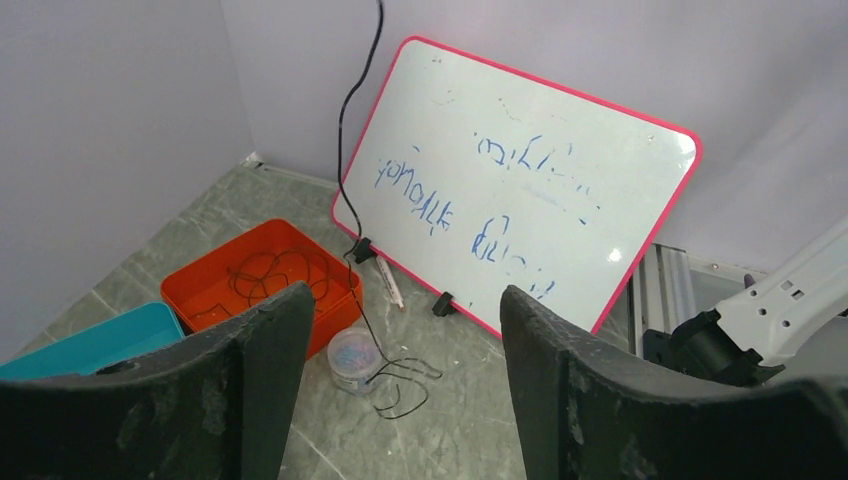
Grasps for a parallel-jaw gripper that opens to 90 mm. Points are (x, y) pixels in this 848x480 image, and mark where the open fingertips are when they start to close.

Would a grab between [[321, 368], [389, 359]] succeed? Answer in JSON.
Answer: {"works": true}

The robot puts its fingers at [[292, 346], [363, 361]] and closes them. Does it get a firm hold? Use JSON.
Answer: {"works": false, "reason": "finger_hits_object"}

